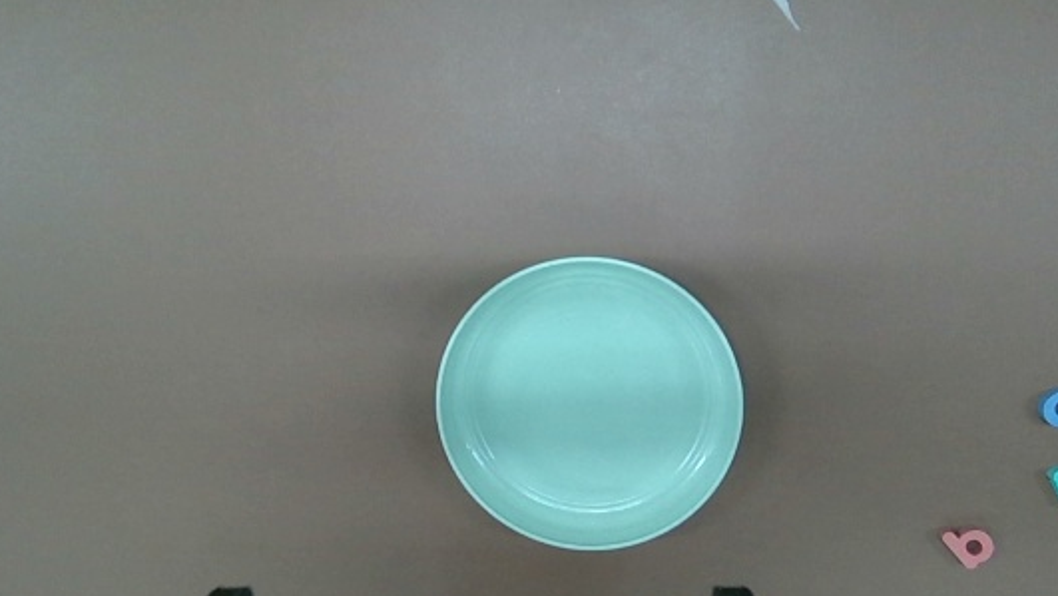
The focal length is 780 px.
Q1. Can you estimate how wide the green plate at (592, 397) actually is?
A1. 196 mm.

